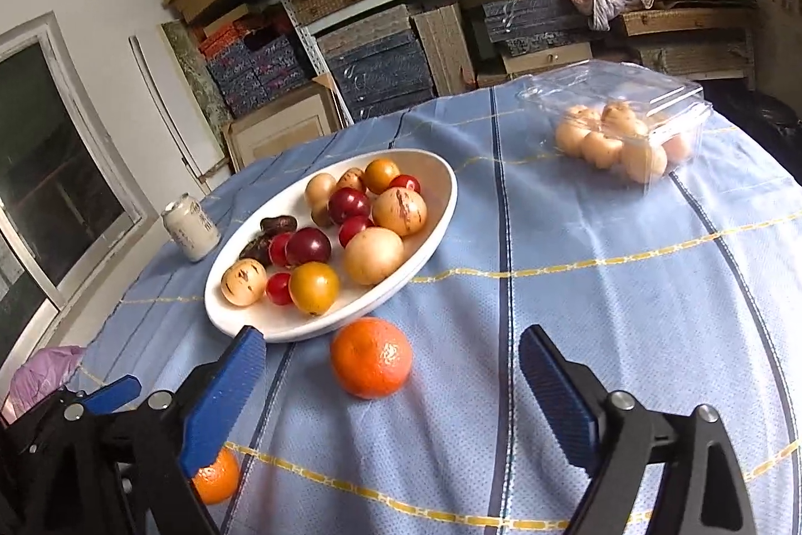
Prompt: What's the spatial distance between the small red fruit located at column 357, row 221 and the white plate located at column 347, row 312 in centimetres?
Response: 10.1 cm

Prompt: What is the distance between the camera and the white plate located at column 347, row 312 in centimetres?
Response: 20.2 cm

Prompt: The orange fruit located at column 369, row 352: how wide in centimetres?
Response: 4.3 cm

